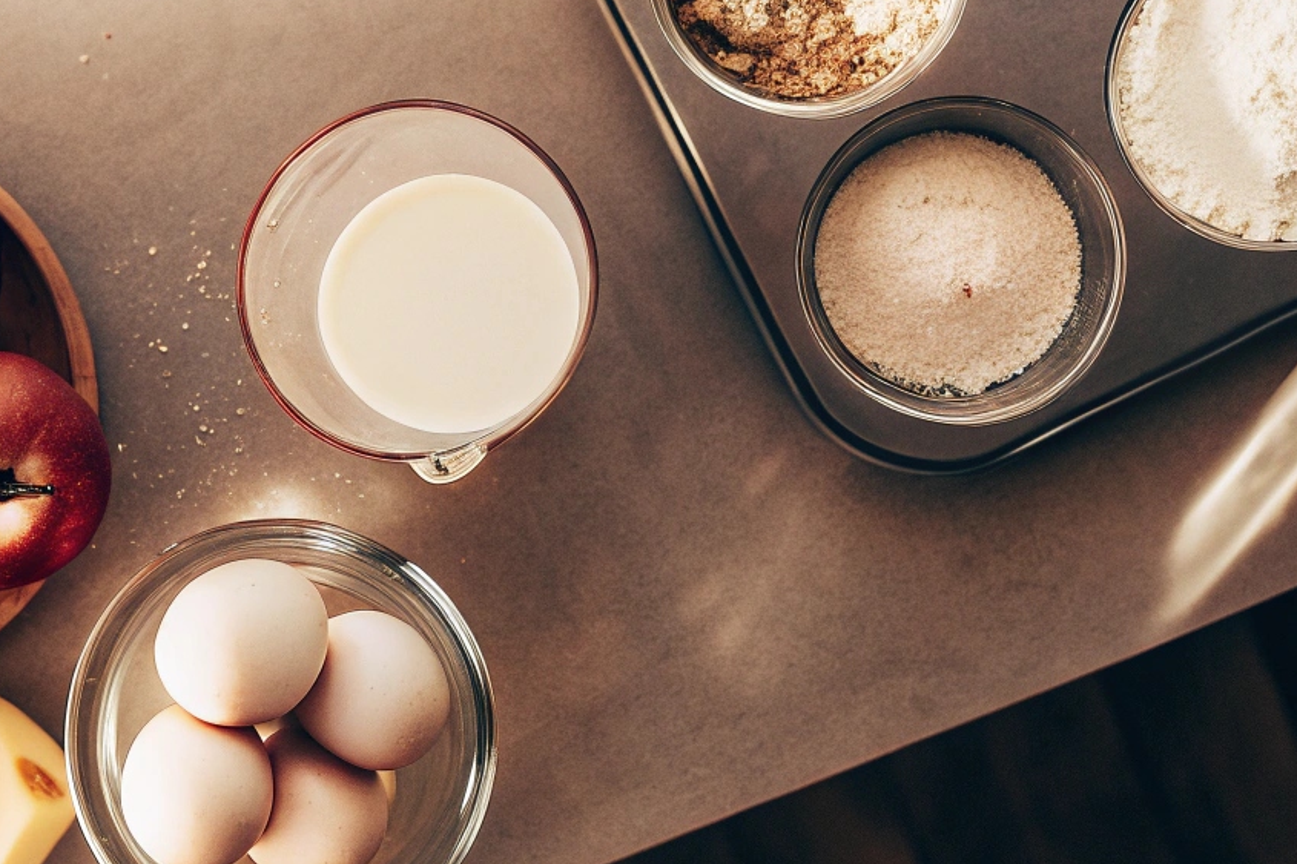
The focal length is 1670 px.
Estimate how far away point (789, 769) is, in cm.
45.6
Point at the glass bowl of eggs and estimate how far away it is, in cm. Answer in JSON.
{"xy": [281, 737], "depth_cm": 40.7}
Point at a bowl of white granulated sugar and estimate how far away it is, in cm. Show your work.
Location: (963, 261)
Edges: (846, 145), (1076, 378)
Size in pixels = sqrt((1076 - 846)**2 + (378 - 145)**2) = 327 px
True size ~ 8.6 cm
Depth = focal length * true size / size in pixels = 1670 * 8.6 / 327 = 43.9 cm
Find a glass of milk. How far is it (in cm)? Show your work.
Location: (418, 283)
Edges: (398, 459), (436, 100)
Size in pixels = sqrt((436 - 398)**2 + (459 - 100)**2) = 361 px
True size ~ 9.2 cm
Depth = focal length * true size / size in pixels = 1670 * 9.2 / 361 = 42.6 cm
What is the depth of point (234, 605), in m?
0.382
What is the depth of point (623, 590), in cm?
45.7
